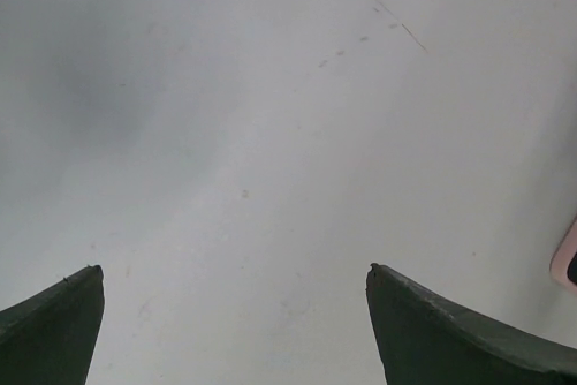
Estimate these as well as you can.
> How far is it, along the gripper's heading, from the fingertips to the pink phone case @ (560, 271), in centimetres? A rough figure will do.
About 10 cm
